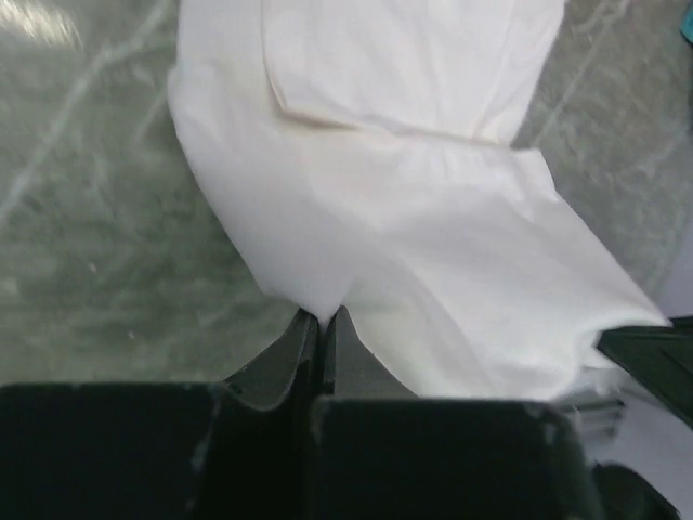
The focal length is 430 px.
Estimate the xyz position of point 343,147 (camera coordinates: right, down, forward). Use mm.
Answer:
(-1, -67, 247)

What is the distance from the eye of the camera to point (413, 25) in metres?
0.27

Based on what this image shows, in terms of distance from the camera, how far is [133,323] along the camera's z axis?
234mm

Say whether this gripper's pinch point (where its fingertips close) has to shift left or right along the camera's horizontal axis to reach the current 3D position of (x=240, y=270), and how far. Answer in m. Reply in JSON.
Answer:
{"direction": "left", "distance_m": 0.058}

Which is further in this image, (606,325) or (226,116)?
(606,325)

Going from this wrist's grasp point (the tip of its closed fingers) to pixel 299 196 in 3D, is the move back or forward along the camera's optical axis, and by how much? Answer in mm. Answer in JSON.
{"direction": "forward", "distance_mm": 79}

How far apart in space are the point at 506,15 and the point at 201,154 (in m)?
0.24

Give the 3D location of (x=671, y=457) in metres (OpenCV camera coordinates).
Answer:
(0.496, 0.295, 0.636)

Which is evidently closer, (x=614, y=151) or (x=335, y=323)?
(x=335, y=323)

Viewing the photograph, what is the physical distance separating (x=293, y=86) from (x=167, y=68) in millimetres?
65

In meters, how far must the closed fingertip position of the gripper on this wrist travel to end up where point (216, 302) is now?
0.13

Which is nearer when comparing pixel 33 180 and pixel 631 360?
pixel 33 180

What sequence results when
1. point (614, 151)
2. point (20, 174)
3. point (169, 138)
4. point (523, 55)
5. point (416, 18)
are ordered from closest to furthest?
point (20, 174) < point (169, 138) < point (416, 18) < point (523, 55) < point (614, 151)

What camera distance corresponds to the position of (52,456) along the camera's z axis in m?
0.03

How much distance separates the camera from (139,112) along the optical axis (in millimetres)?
207

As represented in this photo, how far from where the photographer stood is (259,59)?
225 millimetres

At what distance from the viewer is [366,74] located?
257 millimetres

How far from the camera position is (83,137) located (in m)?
0.20

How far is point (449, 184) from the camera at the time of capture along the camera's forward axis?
0.910ft

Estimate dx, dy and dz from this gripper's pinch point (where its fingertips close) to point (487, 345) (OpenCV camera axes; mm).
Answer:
(79, 24, 67)

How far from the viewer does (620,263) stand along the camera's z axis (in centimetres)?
54.1

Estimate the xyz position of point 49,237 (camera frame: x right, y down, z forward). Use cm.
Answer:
(-14.2, -1.2, 20.2)

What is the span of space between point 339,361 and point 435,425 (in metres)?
0.06

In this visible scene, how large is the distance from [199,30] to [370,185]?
0.393ft

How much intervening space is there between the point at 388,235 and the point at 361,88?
9.3cm

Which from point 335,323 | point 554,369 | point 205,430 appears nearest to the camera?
point 205,430

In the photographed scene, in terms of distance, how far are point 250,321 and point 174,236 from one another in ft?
0.24
